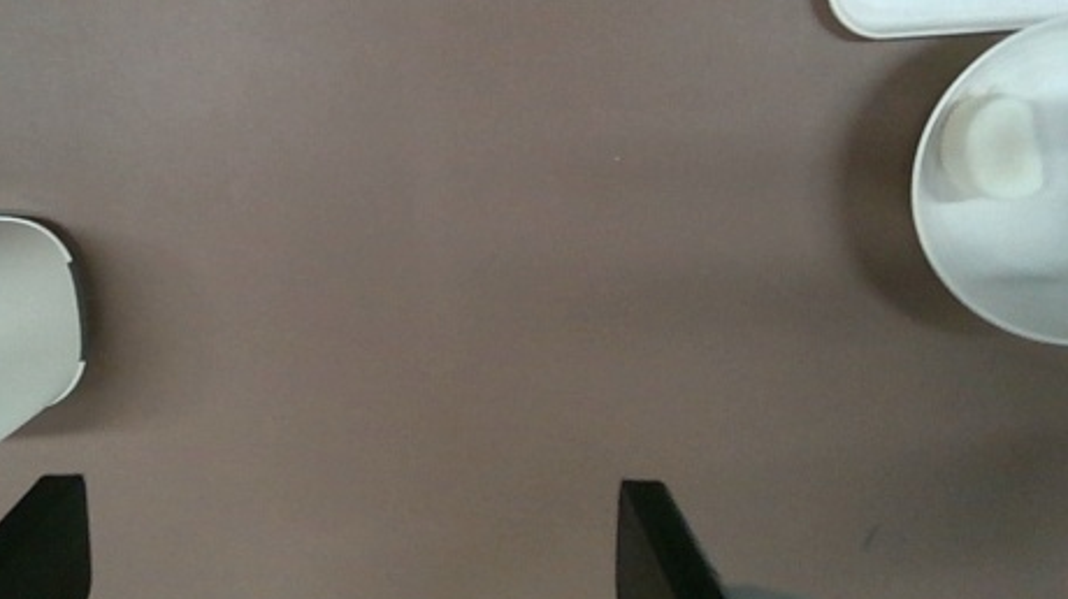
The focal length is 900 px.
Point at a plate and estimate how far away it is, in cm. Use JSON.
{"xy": [1052, 300], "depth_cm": 58.1}
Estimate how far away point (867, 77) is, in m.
0.586
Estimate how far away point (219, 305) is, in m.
0.626
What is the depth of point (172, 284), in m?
0.626
